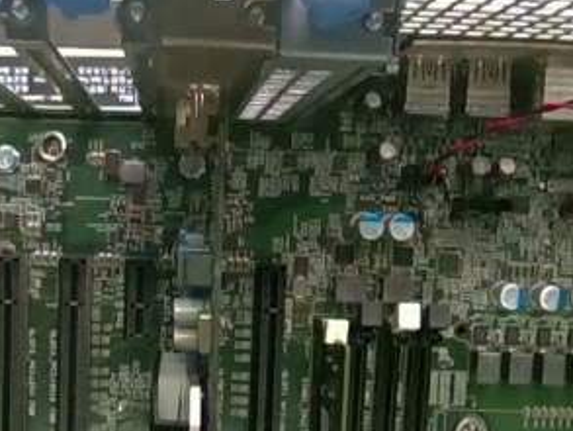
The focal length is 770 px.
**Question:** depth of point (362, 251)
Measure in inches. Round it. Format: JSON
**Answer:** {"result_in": 10}

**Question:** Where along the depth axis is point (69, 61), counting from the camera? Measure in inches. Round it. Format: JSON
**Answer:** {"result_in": 6}

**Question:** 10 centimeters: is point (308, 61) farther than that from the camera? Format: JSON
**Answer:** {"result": true}

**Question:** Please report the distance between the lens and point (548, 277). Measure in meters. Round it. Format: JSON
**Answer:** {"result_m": 0.26}

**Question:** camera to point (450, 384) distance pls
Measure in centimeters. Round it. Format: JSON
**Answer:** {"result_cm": 25}

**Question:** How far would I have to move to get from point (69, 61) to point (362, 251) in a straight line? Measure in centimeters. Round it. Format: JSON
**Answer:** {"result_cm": 12}

